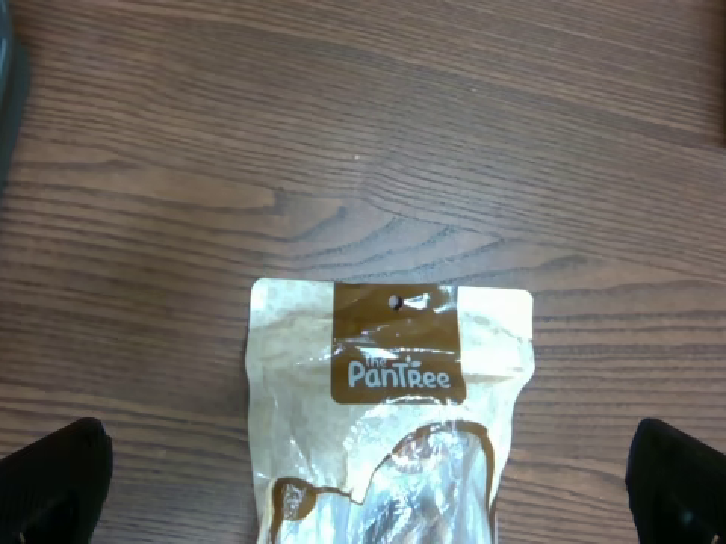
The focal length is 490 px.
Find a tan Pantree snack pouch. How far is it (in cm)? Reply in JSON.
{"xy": [392, 364], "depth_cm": 25.2}
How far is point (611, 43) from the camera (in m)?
0.302
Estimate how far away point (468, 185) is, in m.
0.284
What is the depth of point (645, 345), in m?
0.297
